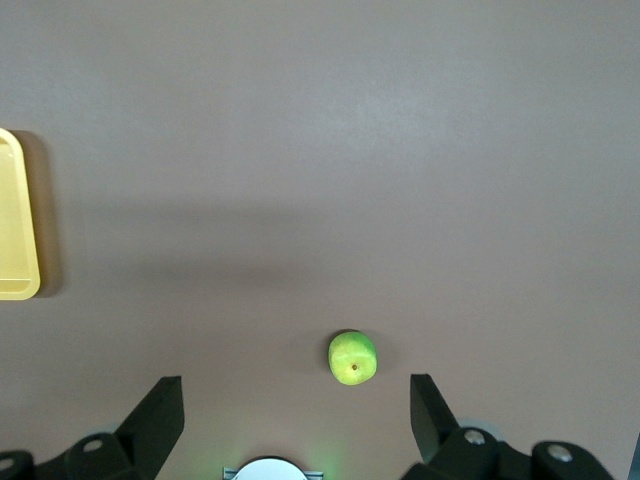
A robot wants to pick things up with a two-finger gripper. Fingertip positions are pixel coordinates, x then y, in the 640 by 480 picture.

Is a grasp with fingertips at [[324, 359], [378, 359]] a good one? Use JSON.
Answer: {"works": true}

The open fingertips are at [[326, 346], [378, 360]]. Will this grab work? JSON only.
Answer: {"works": true}

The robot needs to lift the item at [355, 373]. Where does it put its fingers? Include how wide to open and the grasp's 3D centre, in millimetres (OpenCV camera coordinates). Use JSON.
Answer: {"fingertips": [[325, 360], [379, 351]], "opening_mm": 90, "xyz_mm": [49, 186, 628]}

